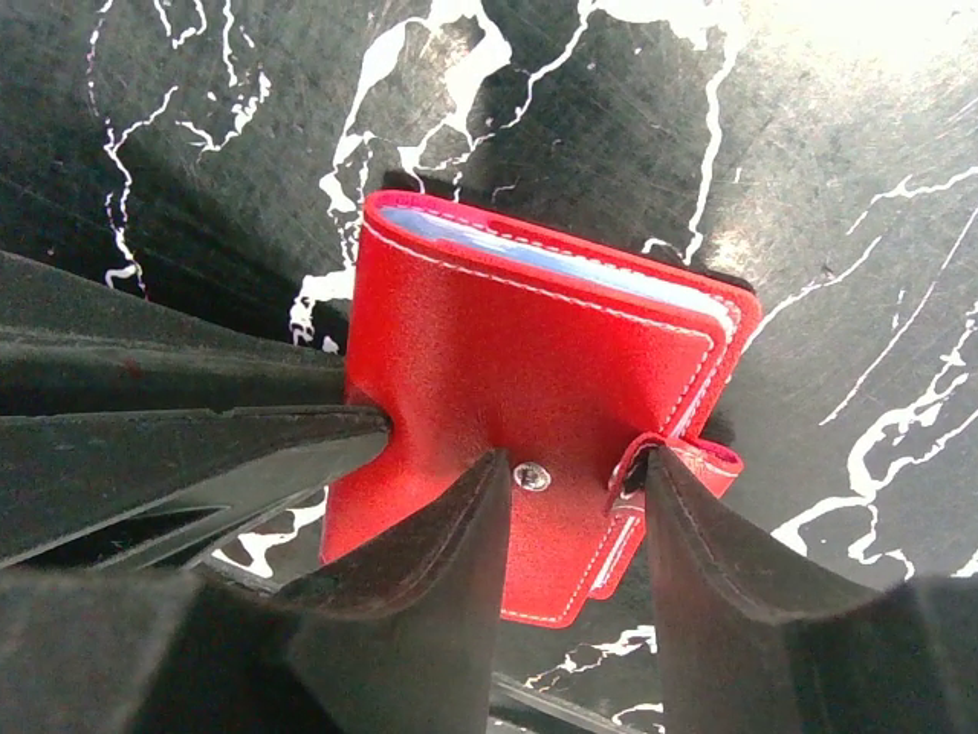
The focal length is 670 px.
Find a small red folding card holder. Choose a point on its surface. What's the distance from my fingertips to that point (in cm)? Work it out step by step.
Where the fingertips would meet: pixel (575, 459), depth ≈ 14.9 cm
Small red folding card holder: pixel (547, 347), depth ≈ 13.2 cm
Forward = object depth − fingertip depth = 13.2 − 14.9 = -1.7 cm
Right of the fingertips ≈ -0.5 cm
Down from the fingertips ≈ -2.4 cm
Straight-line distance = √(forward² + right² + down²) = √((-1.7)² + (-0.5)² + (-2.4)²) = 3.0 cm
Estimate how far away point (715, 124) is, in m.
0.119
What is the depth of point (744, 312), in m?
0.137
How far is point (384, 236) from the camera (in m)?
0.122
